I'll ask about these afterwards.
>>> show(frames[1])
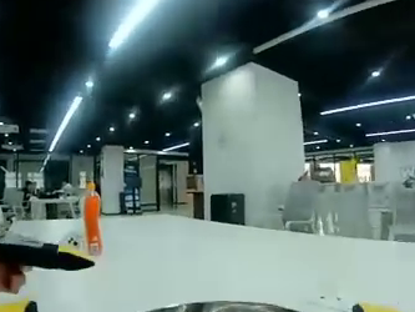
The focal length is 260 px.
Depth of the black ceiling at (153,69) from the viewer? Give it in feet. From where the picture was taken, the black ceiling at (153,69) is about 12.0 feet away.
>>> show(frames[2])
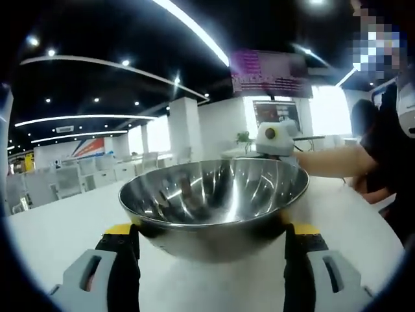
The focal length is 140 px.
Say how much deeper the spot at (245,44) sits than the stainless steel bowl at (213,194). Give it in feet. The spot at (245,44) is farther from the camera than the stainless steel bowl at (213,194) by 5.5 feet.
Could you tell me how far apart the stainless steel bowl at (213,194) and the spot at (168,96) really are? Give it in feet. The distance of the stainless steel bowl at (213,194) from the spot at (168,96) is about 15.3 feet.
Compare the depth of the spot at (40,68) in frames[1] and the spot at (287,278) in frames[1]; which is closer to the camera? Of the spot at (40,68) in frames[1] and the spot at (287,278) in frames[1], the lower depth value goes to the spot at (287,278) in frames[1].
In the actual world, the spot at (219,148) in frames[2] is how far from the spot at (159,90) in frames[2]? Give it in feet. The estimated distance from the spot at (159,90) in frames[2] to the spot at (219,148) in frames[2] is 8.9 feet.
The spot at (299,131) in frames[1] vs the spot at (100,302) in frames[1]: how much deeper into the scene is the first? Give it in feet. Relative to the camera, the spot at (299,131) in frames[1] is deeper than the spot at (100,302) in frames[1] by 10.8 feet.
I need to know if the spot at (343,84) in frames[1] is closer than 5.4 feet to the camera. No.
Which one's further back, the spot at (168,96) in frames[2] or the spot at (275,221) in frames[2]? Comparing the spot at (275,221) in frames[2] and the spot at (168,96) in frames[2], the more distant object is the spot at (168,96) in frames[2].
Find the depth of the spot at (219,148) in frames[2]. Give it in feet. The range from the camera to the spot at (219,148) in frames[2] is 15.4 feet.
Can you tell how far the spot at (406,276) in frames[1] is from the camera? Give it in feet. Relative to the camera, the spot at (406,276) in frames[1] sits at a depth of 1.4 feet.
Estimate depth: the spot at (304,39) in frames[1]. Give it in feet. The range from the camera to the spot at (304,39) in frames[1] is 9.8 feet.
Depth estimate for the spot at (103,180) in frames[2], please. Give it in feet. The spot at (103,180) in frames[2] is at a depth of 5.2 feet.
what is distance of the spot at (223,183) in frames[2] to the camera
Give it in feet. The camera is separated from the spot at (223,183) in frames[2] by 0.7 feet.
